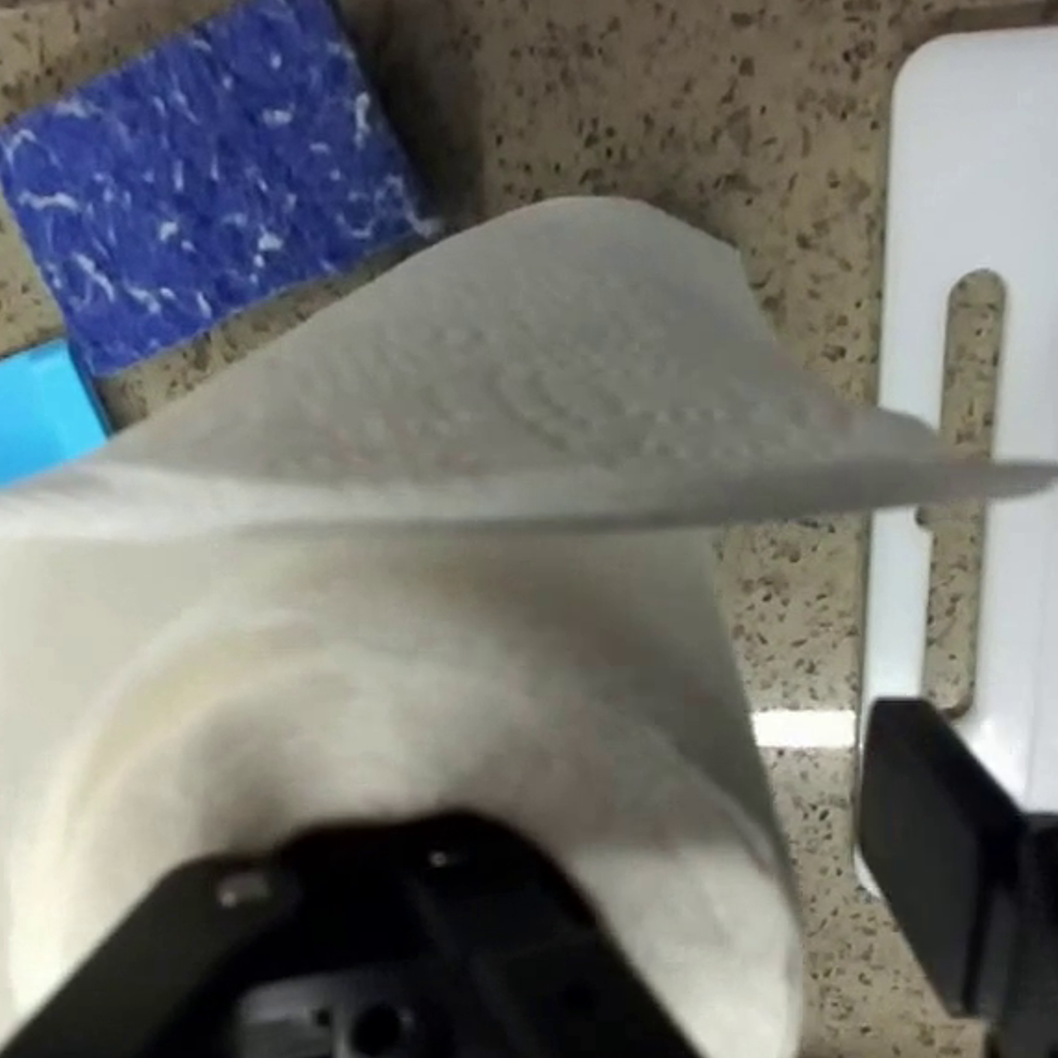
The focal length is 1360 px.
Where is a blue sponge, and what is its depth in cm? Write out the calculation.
Location: (204, 182)
Edge pixels: (32, 252), (373, 100)
Size in the image = √((373 − 32)² + (252 − 100)²) = 373 px
Actual size ≈ 10.1 cm
Depth = focal length × actual size ÷ size in the image = 1360 × 10.1 ÷ 373 = 36.8 cm
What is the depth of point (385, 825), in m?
0.13
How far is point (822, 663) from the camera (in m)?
0.40
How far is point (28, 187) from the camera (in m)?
0.36
